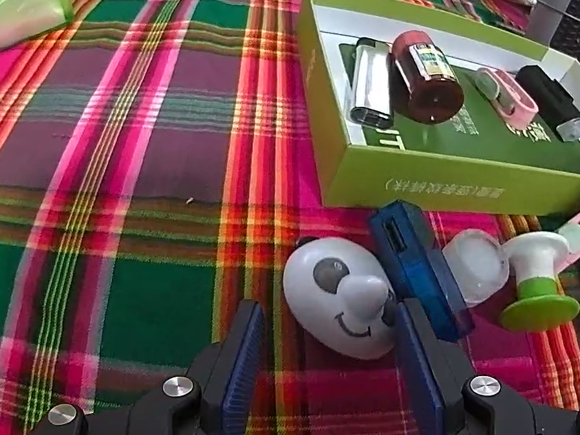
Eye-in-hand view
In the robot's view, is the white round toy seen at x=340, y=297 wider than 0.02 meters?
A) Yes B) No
A)
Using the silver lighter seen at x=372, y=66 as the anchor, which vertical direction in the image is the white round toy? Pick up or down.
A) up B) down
B)
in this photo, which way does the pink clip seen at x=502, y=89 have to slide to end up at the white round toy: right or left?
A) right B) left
B)
